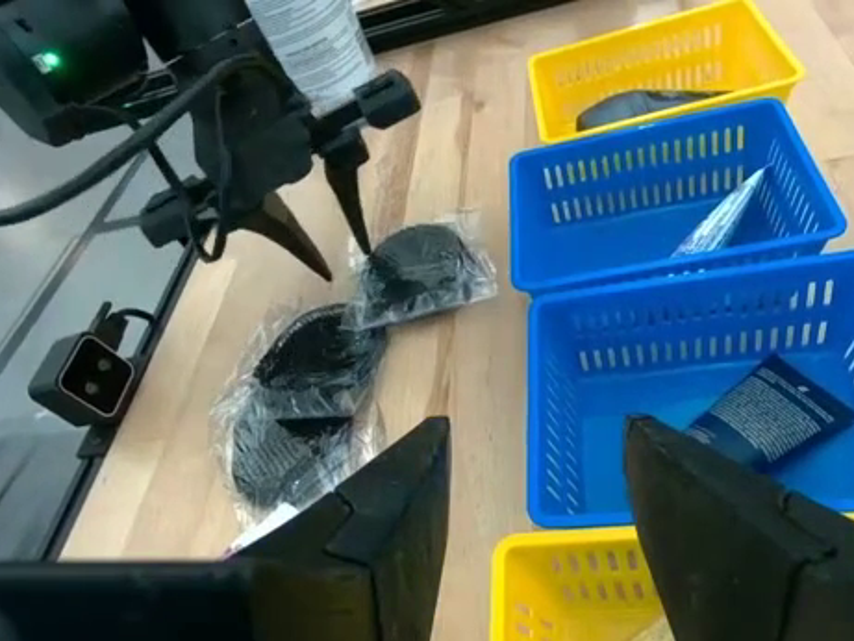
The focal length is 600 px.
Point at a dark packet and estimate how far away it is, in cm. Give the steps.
Location: (771, 412)
Opposite edges: (737, 382), (796, 451)
Span in pixels = √((796 - 737)² + (451 - 382)²) = 91 px
Actual span ≈ 3.8 cm
Depth = focal length · actual span / span in pixels = 600 · 3.8 / 91 = 25.1 cm
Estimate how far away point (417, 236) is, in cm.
42.1
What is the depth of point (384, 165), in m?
0.503
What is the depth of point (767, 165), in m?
0.329
